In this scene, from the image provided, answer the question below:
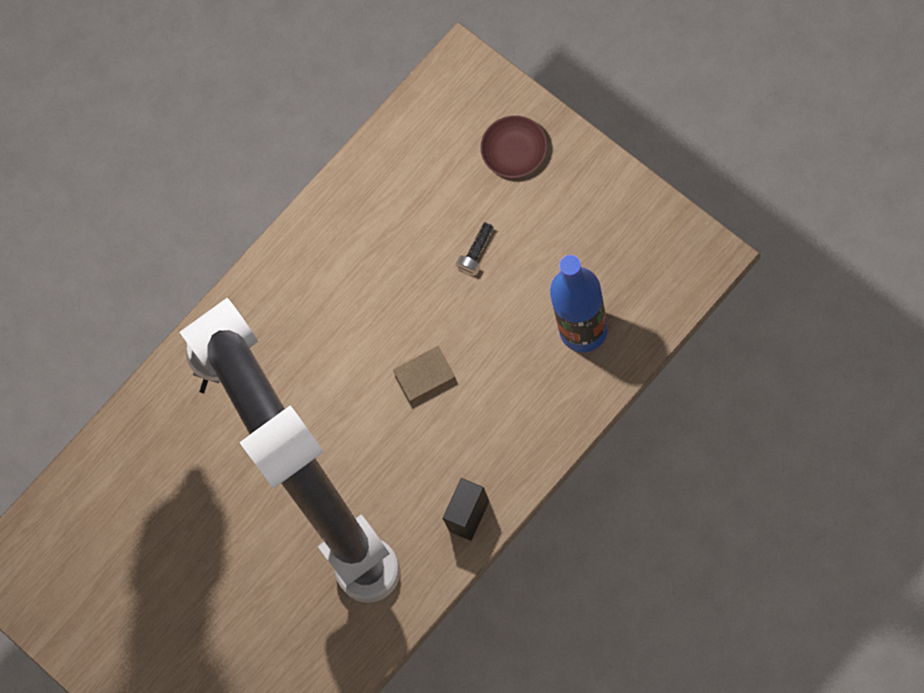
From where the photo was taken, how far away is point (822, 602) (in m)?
4.425

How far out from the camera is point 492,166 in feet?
12.671

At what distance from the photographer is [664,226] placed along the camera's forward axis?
12.523 feet

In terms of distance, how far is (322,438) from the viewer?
12.387ft

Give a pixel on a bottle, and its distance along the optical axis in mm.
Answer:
(578, 306), 3580 mm

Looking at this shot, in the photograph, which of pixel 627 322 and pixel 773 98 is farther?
pixel 773 98

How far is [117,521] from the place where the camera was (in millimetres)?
3772

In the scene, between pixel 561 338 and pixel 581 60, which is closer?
pixel 561 338

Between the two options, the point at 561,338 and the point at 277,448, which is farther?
the point at 561,338

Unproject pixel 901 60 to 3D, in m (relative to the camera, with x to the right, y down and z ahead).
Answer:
(0.853, -0.556, 4.724)

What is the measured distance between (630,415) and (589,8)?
0.843 metres

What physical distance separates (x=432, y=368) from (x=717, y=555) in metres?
0.942

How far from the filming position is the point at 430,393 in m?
3.773

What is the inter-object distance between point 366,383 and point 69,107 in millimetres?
1381

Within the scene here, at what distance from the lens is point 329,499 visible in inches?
128.38

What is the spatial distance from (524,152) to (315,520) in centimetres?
84.2

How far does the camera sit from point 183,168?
482.5cm

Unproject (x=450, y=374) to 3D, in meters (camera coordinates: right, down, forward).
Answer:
(-0.017, 0.044, 3.759)
